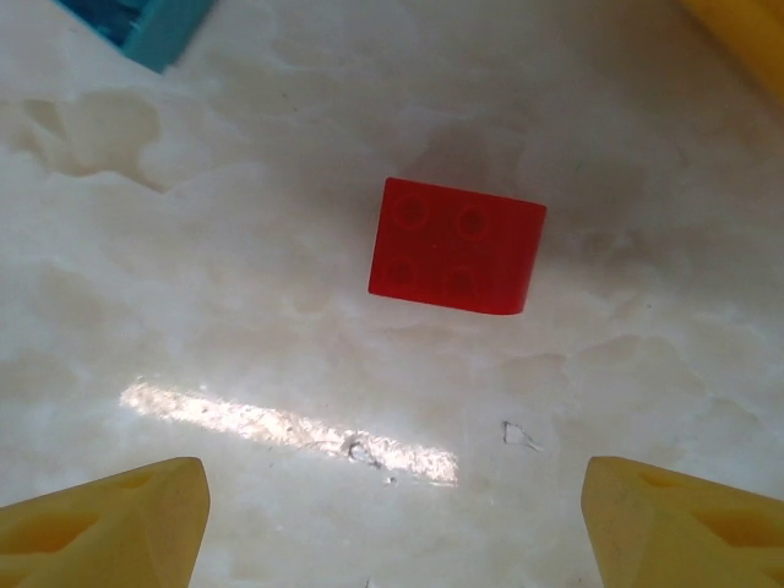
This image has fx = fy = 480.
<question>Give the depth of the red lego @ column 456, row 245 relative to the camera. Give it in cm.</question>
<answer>around 12.7cm</answer>
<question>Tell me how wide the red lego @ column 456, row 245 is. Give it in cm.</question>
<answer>around 3.1cm</answer>
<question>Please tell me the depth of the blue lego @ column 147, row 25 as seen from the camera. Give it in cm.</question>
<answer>around 11.7cm</answer>
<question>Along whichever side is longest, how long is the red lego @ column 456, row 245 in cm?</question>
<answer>around 4.5cm</answer>
